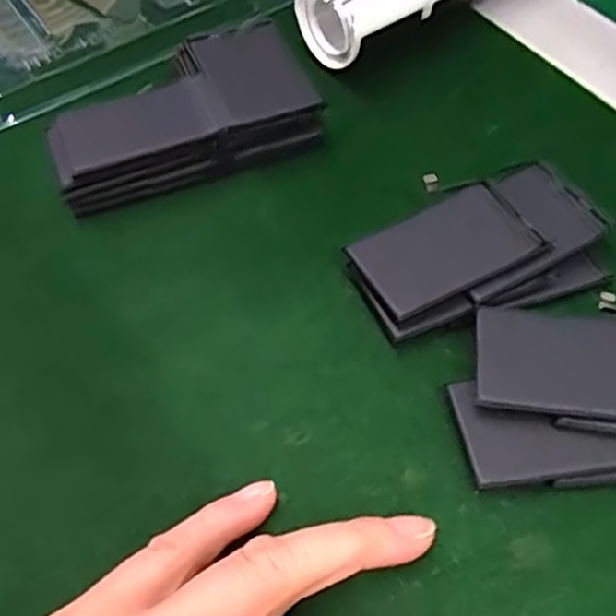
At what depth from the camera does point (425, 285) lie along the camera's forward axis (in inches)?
9.21

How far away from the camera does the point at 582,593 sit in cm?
19.5

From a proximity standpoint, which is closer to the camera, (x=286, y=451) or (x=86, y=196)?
(x=286, y=451)

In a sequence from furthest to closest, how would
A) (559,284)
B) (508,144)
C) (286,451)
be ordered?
(508,144) > (559,284) > (286,451)

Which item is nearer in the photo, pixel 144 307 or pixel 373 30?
pixel 144 307

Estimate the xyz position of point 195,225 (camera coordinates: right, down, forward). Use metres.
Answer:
(-0.041, -0.030, 0.267)

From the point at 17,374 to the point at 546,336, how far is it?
165 mm

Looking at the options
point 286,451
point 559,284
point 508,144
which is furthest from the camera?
point 508,144

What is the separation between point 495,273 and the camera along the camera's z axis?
0.237 meters

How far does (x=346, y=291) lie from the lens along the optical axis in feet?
0.828

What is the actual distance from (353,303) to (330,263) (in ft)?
0.060

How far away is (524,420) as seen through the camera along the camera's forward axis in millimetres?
213

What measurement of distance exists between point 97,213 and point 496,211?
0.143 m

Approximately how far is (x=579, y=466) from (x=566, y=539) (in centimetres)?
2.0

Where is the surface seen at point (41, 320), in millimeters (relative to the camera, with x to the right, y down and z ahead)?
(-91, 4, 248)

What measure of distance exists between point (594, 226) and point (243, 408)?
13.2 cm

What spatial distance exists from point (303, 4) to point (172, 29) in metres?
0.062

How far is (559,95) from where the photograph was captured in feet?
0.981

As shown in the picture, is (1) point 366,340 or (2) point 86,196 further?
(2) point 86,196

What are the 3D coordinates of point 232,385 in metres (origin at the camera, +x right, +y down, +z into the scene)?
(-0.024, 0.025, 0.234)

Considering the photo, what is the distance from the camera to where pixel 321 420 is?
0.227m

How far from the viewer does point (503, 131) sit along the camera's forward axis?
0.295m

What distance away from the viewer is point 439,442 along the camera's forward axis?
21.8 cm
